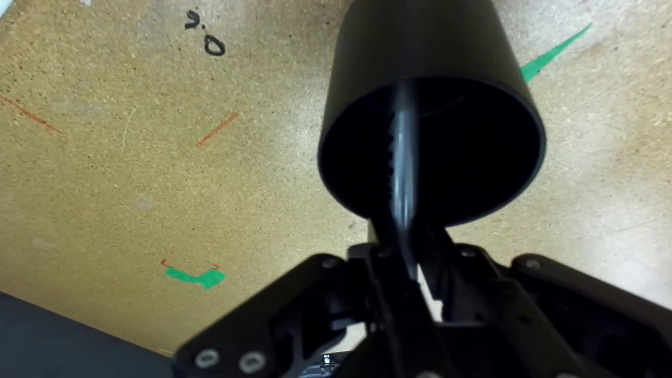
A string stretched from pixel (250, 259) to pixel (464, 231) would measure 23.7 cm.
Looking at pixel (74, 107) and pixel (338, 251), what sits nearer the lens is pixel (74, 107).
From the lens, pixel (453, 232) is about 36.5 cm away.
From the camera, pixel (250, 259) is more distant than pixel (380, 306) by 34.8 cm.
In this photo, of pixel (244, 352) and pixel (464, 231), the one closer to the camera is pixel (244, 352).
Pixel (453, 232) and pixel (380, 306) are 28.8 cm apart.
